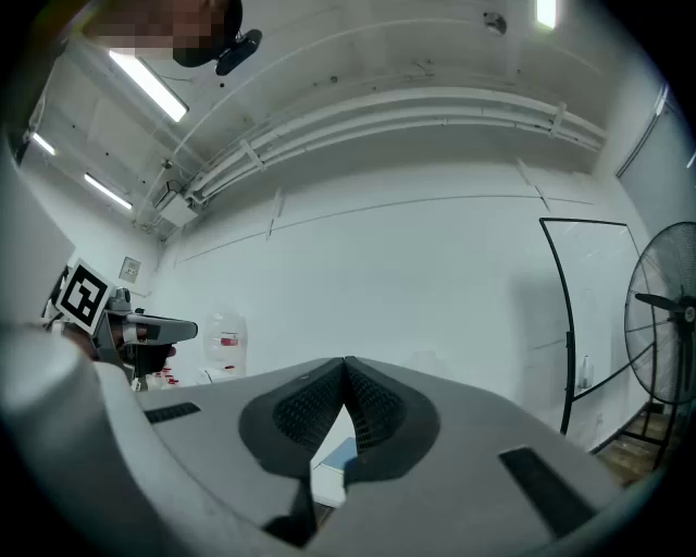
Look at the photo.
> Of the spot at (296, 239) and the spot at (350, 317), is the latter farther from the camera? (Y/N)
N
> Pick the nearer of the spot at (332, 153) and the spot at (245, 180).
The spot at (332, 153)
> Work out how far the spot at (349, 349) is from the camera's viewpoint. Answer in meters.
Roughly 0.94 metres
